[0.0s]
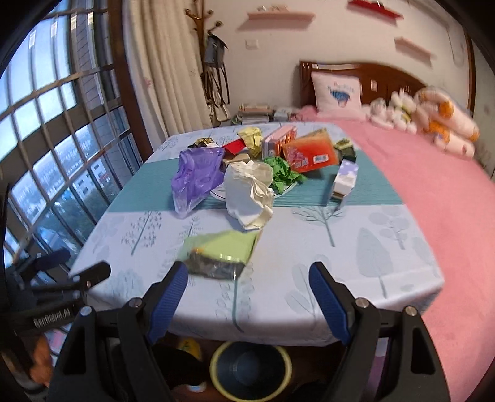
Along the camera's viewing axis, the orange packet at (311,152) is 35.4 cm out.
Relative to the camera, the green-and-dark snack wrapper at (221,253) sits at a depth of 20.0 cm.
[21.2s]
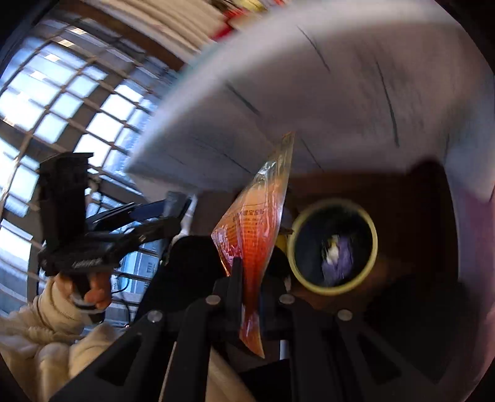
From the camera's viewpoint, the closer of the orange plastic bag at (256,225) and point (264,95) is the orange plastic bag at (256,225).
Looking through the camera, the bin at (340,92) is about 13.0 cm away.
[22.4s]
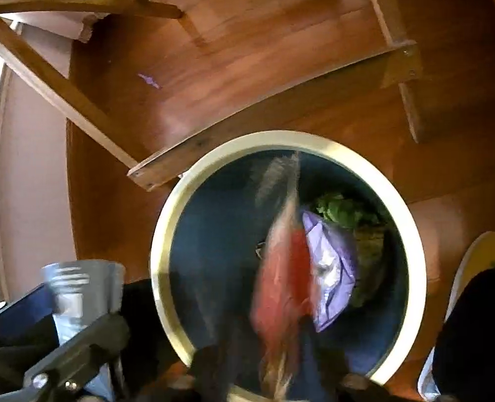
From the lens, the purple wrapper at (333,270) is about 35.4 cm away.
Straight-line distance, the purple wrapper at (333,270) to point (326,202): 8.7 cm.
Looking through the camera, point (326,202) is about 37.7 cm away.
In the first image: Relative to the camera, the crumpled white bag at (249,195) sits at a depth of 24.5 cm.
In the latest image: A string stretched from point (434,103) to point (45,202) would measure 80.2 cm.
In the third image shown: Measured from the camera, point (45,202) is 60.5 cm away.
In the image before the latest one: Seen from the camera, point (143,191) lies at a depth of 41.1 cm.
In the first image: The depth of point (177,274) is 10.6 cm.
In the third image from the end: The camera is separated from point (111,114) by 63.6 cm.
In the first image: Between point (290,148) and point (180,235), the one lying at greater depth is point (290,148).
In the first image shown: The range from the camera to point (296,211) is 29.9 cm.
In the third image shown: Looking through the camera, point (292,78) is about 50.8 cm away.
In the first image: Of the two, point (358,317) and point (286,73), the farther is point (286,73).
